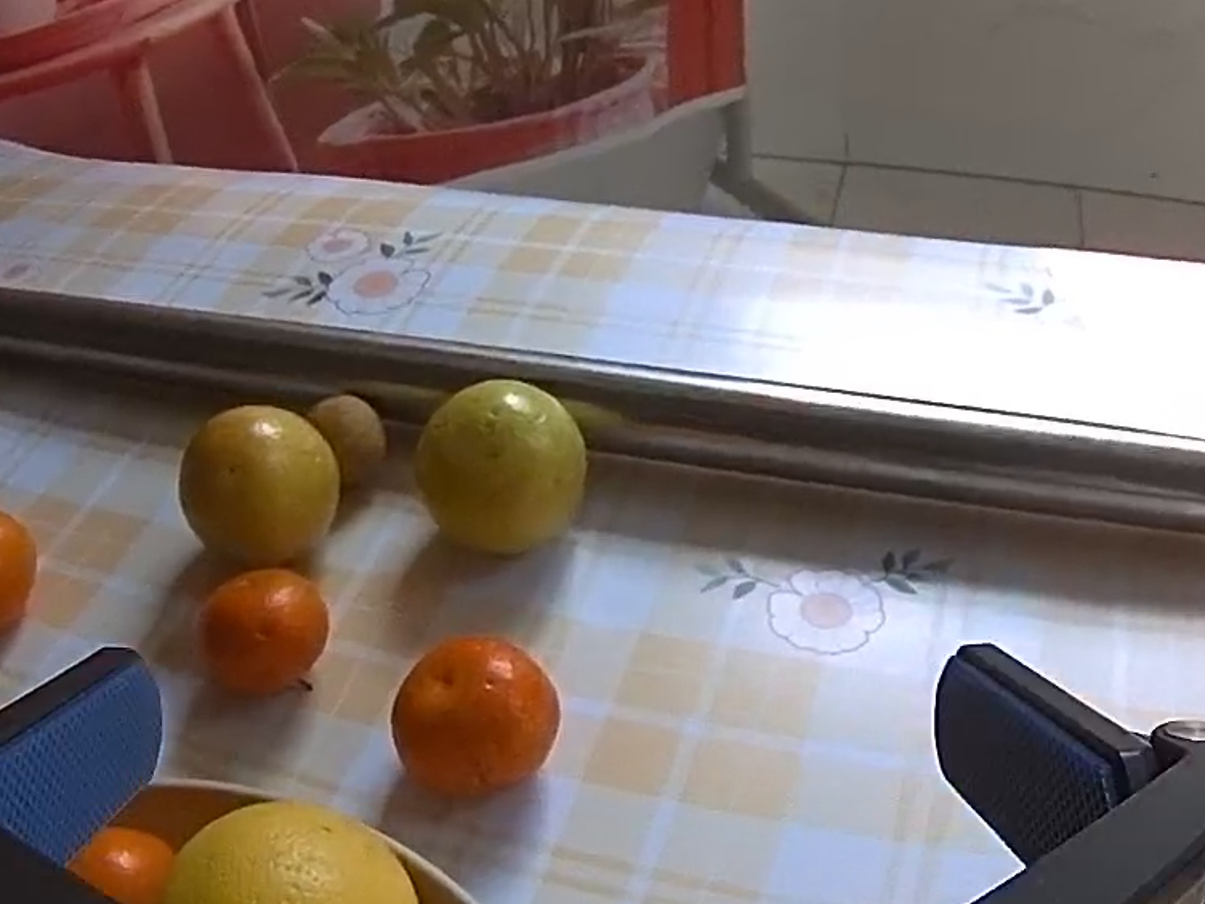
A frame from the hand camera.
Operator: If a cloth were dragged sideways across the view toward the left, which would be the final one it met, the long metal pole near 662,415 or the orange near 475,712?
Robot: the orange
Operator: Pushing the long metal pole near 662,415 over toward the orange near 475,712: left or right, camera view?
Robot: left
